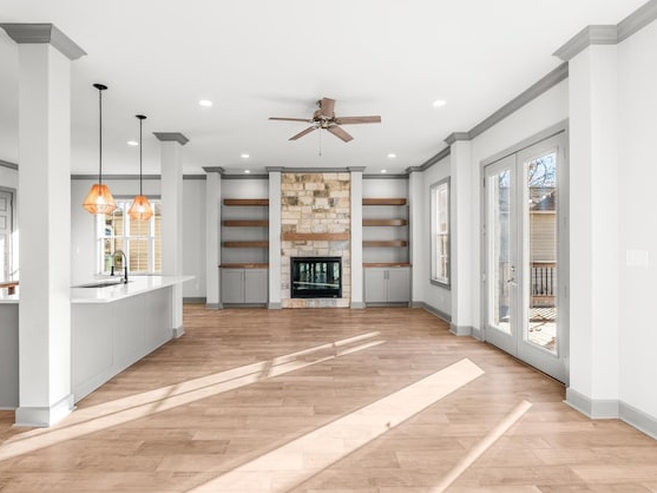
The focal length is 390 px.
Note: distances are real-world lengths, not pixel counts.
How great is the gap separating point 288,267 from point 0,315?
5248 mm

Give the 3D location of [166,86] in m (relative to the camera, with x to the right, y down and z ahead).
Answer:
(-1.60, -1.58, 3.80)

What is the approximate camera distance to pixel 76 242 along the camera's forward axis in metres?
8.26

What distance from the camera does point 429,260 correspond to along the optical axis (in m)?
7.60

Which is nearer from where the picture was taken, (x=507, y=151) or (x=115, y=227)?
(x=507, y=151)

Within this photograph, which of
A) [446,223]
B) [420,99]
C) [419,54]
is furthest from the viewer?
[446,223]

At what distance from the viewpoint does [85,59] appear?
3233 millimetres

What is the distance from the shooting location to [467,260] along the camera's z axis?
217 inches

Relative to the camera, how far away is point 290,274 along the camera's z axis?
25.9ft

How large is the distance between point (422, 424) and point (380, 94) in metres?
3.13

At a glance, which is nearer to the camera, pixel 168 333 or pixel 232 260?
pixel 168 333

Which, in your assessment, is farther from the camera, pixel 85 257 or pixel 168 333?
pixel 85 257

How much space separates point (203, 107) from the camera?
437 centimetres

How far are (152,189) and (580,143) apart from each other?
312 inches

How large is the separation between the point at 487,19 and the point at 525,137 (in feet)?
5.57

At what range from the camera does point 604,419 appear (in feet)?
9.56

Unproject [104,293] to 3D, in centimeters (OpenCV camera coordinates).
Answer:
(-200, 41, 338)

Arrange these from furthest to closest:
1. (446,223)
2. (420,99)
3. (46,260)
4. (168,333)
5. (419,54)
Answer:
(446,223)
(168,333)
(420,99)
(419,54)
(46,260)

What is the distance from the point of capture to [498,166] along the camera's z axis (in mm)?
4740

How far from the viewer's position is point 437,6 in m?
2.63

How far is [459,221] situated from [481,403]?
2.91 metres

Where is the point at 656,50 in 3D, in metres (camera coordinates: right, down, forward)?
(2.17, -1.30, 2.66)

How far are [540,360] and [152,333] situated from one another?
14.2ft
